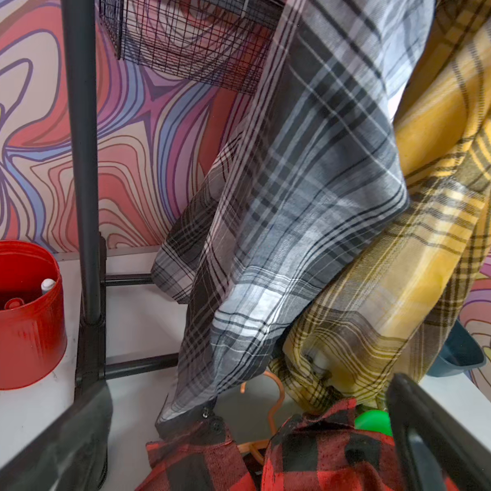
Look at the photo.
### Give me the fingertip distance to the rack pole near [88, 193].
around 26.2 cm

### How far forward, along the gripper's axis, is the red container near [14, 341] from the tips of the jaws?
around 16.4 cm

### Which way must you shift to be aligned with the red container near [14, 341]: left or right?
left

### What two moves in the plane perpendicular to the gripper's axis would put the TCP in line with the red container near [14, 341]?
left: 25.0 cm and down: 14.3 cm

